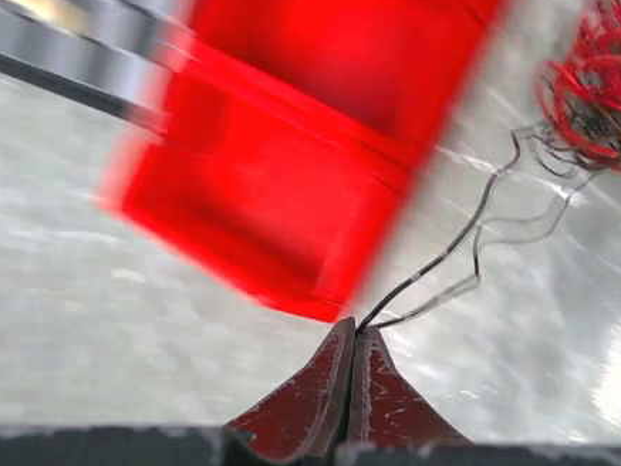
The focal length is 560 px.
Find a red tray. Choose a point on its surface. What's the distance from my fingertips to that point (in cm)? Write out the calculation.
Where the fingertips would meet: at (359, 335), depth: about 14.9 cm
Red tray: at (331, 46), depth: about 41.6 cm
Forward = object depth - fingertip depth = 41.6 - 14.9 = 26.7 cm
Right of the fingertips: about -3.2 cm
Down from the fingertips: about -18.5 cm
Total distance = sqrt(forward^2 + right^2 + down^2) = sqrt(26.7^2 + (-3.2)^2 + (-18.5)^2) = 32.6 cm
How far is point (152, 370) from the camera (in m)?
0.469
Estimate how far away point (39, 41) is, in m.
0.461
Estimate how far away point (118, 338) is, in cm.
47.6
